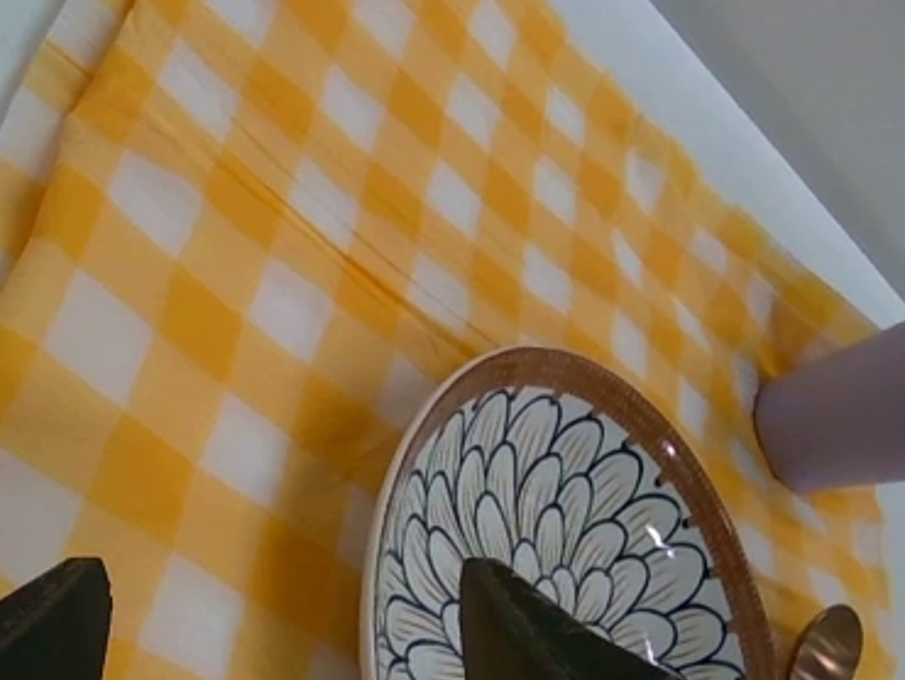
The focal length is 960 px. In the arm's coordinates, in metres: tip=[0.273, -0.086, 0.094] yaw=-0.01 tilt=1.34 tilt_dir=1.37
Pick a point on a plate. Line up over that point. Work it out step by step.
Plate: at (536, 465)
Going straight down, the gripper lands at: (59, 662)
Error right in the picture ≈ 0.162 m
Error up in the picture ≈ 0.086 m
Picture right, in the arm's axes = (cos(yaw), sin(yaw)) = (cos(-0.01), sin(-0.01)) = (1.000, -0.010)
Picture up, in the arm's axes = (-sin(yaw), cos(yaw)) = (0.010, 1.000)
Move = error right × picture right + error up × picture up = 0.162 × (1.000, -0.010) + 0.086 × (0.010, 1.000) = (0.163, 0.084) m
Goal = tip + move = (0.273, -0.086) + (0.163, 0.084) = (0.436, -0.002) m
Length of the move = √(0.163² + 0.084²) = 0.183 m
Lined up before the move (within 0.02 m)? 0.183 ≥ 0.02, so no
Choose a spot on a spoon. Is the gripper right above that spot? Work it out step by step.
Spoon: at (825, 656)
Going straight down, the gripper lands at: (59, 662)
Error right in the picture ≈ 0.336 m
Error up in the picture ≈ 0.038 m
Picture right, in the arm's axes = (cos(yaw), sin(yaw)) = (cos(-0.01), sin(-0.01)) = (1.000, -0.010)
Picture up, in the arm's axes = (-sin(yaw), cos(yaw)) = (0.010, 1.000)
Move = error right × picture right + error up × picture up = 0.336 × (1.000, -0.010) + 0.038 × (0.010, 1.000) = (0.336, 0.035) m
Goal = tip + move = (0.273, -0.086) + (0.336, 0.035) = (0.609, -0.051) m
Length of the move = √(0.336² + 0.035²) = 0.338 m
Lined up (within 0.02 m)? 0.338 ≥ 0.02, so no
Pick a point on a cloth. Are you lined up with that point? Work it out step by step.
Cloth: at (346, 172)
Going straight down, the gripper lands at: (59, 662)
Error right in the picture ≈ 0.078 m
Error up in the picture ≈ 0.170 m
Picture right, in the arm's axes = (cos(yaw), sin(yaw)) = (cos(-0.01), sin(-0.01)) = (1.000, -0.010)
Picture up, in the arm's axes = (-sin(yaw), cos(yaw)) = (0.010, 1.000)
Move = error right × picture right + error up × picture up = 0.078 × (1.000, -0.010) + 0.170 × (0.010, 1.000) = (0.080, 0.169) m
Goal = tip + move = (0.273, -0.086) + (0.080, 0.169) = (0.353, 0.083) m
Length of the move = √(0.080² + 0.169²) = 0.187 m
Lined up (within 0.02 m)? 0.187 ≥ 0.02, so no
